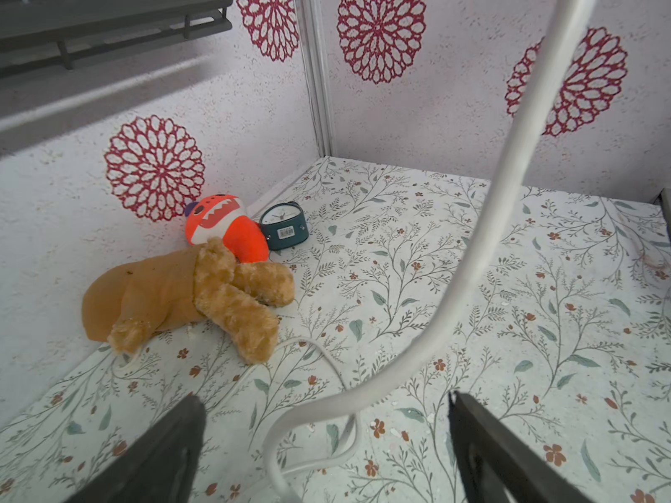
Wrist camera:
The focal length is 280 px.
**Question:** If a visual-servo error is the alarm clock located at 283,222's pixel position minus the brown plush located at 157,294's, does the x part of that error point right or left?
**Answer:** right

**Question:** Spin the picture half a turn in its own plane. Which side of the brown plush located at 157,294 is the alarm clock located at 283,222 on then, left or right?
**Answer:** left

